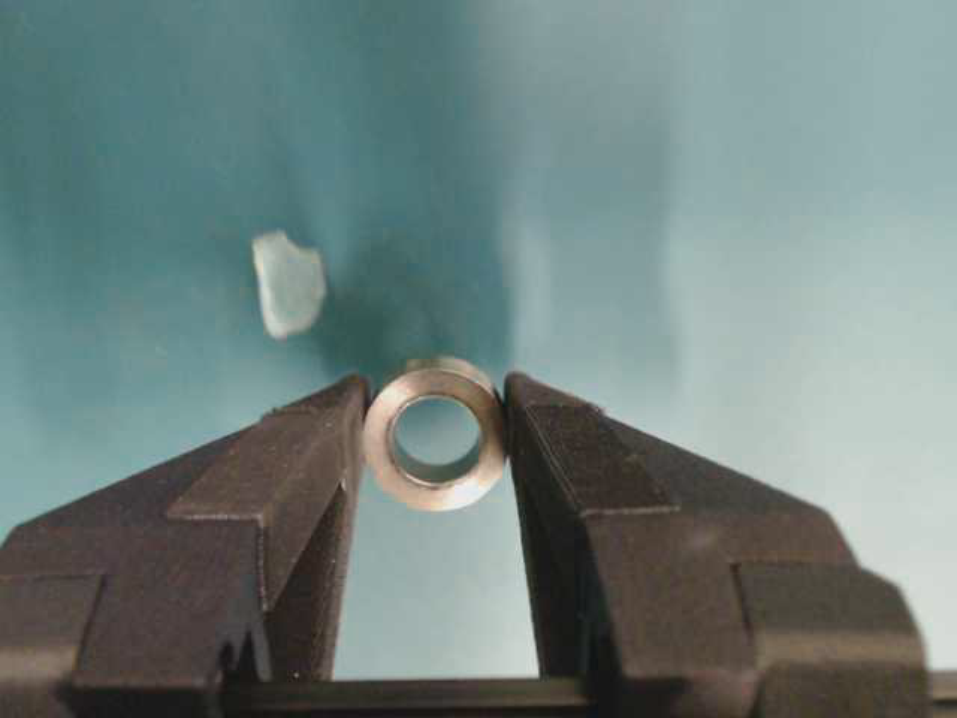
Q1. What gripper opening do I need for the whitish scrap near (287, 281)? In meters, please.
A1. 0.012 meters

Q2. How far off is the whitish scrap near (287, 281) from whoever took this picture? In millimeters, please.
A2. 175 millimeters

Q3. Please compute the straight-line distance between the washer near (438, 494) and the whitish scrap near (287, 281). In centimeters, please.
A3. 4.8 centimeters

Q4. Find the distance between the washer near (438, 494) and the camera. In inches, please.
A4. 6.4 inches

